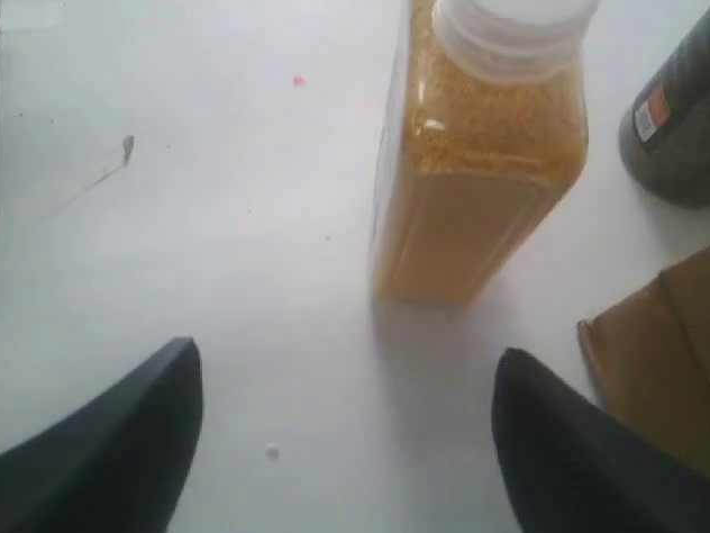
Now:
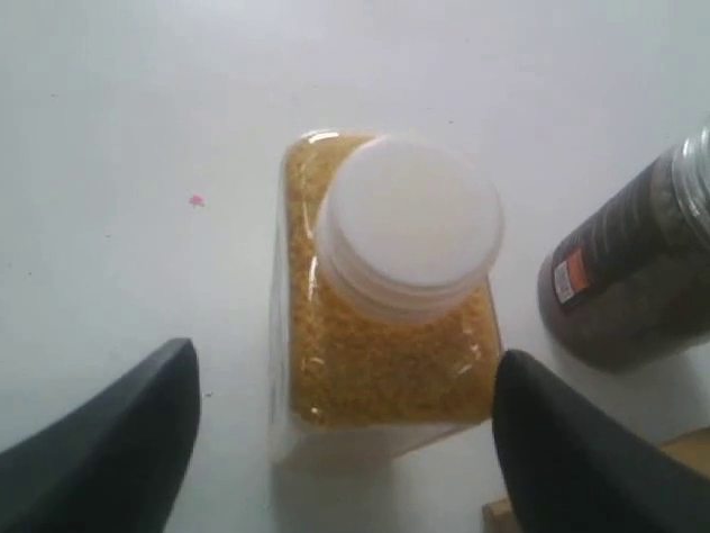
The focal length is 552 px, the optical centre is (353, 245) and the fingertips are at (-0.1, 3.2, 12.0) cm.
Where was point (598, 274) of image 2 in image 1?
[680, 99]
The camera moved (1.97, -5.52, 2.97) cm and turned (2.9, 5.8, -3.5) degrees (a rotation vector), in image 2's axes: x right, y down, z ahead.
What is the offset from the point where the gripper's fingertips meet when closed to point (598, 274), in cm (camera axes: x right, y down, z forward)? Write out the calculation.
Match in image 1: (680, 99)
Lens distortion: small
Without the rotation = (680, 99) rotated by (-2.9, -5.8, 3.5) degrees = (612, 153)
Disparity in y = 153 - 274 = -121 px
Pixels from centre = 153 - 245 = -92 px
Depth = (focal length × move down - pixels from centre × move ahead) / disparity = (552 × (-5.52) - (-92) × 2.97) / (-121) = (-3047.04 - (-273.24)) / (-121) = -2773.8 / (-121) = 22.9 cm
Right of the camera = (x - centre x) × depth / focal length = (598 - 353) × 22.9 / 552 = 10.2 cm
Down from the camera = (y - centre y) × depth / focal length = (274 - 245) × 22.9 / 552 = 1.2 cm
Offset = (right, down, depth) - fingertips = (10.2, 1.2, 22.9) - (-0.1, 3.2, 12.0) = (10.3, -2.0, 10.9) cm
Would the fingertips close on that exact spot? no
